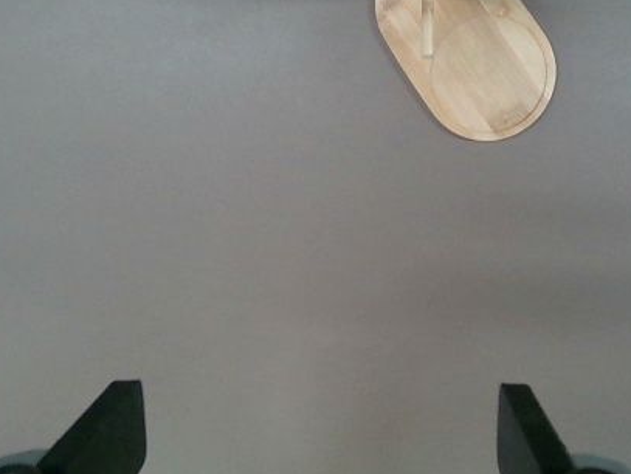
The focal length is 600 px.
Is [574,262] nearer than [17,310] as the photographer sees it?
Yes

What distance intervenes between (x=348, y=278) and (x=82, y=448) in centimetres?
54.5

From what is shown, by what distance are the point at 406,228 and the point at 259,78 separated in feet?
0.734

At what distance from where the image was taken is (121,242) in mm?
680

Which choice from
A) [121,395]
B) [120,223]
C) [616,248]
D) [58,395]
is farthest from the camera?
[58,395]

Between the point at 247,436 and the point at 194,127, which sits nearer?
the point at 194,127

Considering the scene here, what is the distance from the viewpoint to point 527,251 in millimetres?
638

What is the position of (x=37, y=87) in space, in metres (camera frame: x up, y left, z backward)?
(0.161, 0.297, -0.652)

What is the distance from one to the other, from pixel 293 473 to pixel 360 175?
0.356 metres

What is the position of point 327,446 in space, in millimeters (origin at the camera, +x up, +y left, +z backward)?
(-240, -15, -710)

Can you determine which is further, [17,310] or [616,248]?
[17,310]

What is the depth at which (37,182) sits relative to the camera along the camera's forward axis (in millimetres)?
675

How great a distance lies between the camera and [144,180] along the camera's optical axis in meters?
0.663

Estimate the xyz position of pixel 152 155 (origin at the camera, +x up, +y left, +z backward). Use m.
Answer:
(0.089, 0.175, -0.656)

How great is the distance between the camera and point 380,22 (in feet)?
1.943

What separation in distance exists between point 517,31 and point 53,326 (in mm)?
600

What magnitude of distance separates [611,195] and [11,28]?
0.662 meters

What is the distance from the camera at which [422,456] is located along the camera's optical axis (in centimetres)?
70.1

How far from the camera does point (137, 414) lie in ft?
0.504

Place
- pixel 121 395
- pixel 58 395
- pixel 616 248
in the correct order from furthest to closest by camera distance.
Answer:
pixel 58 395 → pixel 616 248 → pixel 121 395

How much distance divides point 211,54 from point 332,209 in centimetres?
20.7

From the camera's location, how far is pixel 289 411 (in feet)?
2.312

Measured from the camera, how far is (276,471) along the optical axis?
0.723 meters
